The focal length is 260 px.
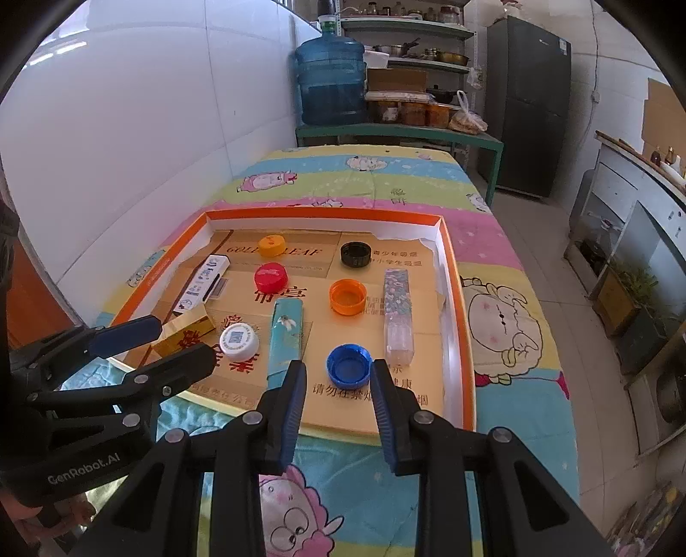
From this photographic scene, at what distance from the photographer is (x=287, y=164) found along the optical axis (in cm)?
52.3

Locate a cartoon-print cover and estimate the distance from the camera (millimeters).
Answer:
(506,325), 198 millimeters

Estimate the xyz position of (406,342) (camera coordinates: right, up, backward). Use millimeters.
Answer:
(44, -29, -170)

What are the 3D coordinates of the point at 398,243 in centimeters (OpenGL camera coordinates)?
(6.4, 6.2, -27.9)

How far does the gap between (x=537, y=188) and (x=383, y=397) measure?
2319 mm

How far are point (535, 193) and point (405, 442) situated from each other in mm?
2339

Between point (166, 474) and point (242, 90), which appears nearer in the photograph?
point (166, 474)

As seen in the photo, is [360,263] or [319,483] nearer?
[319,483]

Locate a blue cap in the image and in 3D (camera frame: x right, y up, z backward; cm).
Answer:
(348,365), at (0.6, -4.6, -17.8)

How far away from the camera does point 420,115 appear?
0.80 metres

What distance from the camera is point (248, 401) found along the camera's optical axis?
165 mm

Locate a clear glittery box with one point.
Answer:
(398, 308)

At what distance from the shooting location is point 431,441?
0.06m

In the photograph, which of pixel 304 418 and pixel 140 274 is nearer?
pixel 304 418

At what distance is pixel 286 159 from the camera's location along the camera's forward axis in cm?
56.0

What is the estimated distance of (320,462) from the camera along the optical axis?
0.14 metres

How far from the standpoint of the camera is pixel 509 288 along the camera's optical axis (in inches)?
8.98

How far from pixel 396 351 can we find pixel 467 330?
0.05 meters

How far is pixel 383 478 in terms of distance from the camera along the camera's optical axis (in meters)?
0.13

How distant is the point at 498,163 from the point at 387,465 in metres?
1.10
